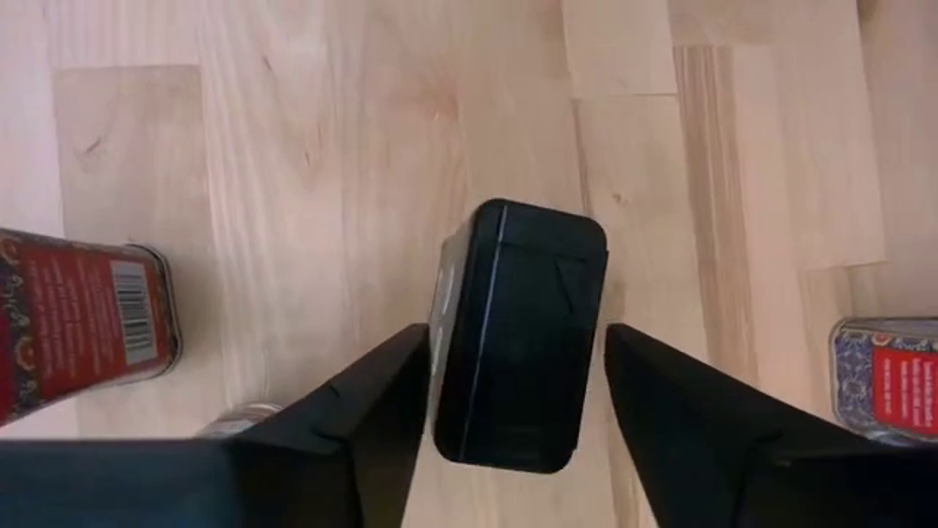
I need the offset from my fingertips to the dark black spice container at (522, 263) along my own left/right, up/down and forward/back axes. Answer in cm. Right: 0.1 cm, up: 2.1 cm and back: 0.0 cm.
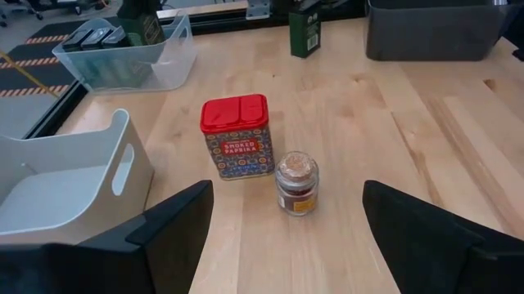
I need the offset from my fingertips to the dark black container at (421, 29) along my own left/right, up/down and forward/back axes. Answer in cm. Right: 21.6 cm, up: 8.9 cm and forward: 32.2 cm.
